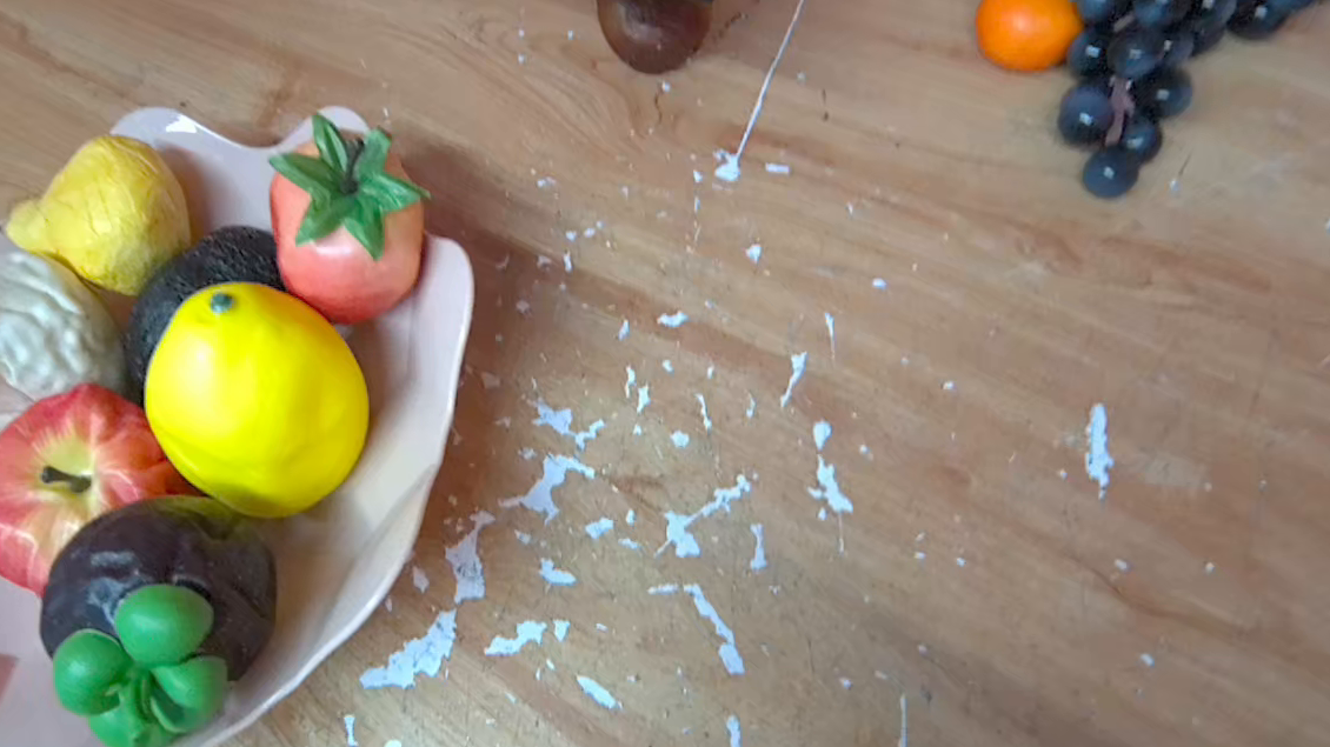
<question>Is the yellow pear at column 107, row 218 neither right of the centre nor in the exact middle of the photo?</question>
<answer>Yes.</answer>
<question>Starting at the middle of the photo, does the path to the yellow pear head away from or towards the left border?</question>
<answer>Towards.</answer>
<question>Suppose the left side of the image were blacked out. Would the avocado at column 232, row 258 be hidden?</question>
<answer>Yes.</answer>
